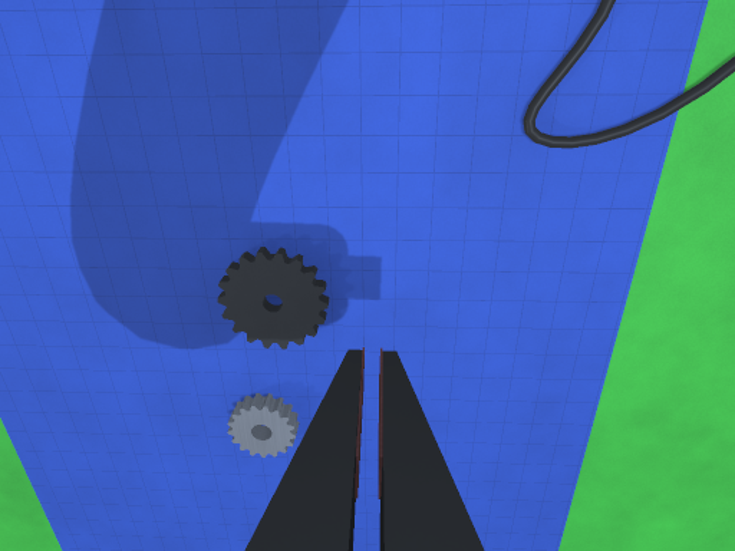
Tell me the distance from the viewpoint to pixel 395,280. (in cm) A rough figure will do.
approx. 22 cm
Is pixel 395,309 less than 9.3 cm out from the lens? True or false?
false
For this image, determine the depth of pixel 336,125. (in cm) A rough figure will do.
approx. 19 cm
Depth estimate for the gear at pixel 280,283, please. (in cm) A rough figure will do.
approx. 22 cm
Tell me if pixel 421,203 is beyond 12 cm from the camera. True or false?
true
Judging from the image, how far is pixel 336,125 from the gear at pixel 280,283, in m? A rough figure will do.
approx. 0.08 m
